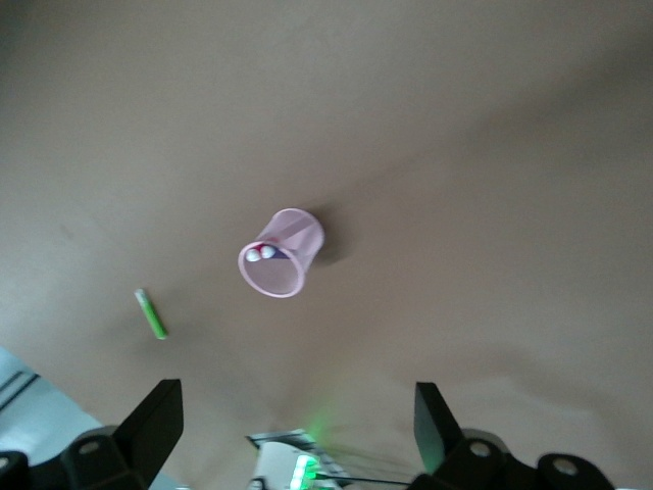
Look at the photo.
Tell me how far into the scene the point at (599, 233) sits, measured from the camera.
Somewhere near 452 mm.
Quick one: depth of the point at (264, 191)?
Estimated at 564 mm.
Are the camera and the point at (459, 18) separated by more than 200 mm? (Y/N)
Y.
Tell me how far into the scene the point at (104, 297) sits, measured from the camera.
The camera is 843 mm from the point at (104, 297).
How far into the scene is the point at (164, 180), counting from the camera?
It's about 610 mm away.
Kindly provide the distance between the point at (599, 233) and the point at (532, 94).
Somewhere around 183 mm.
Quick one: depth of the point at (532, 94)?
It's 398 mm away.
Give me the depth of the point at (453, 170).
It's roughly 466 mm from the lens.
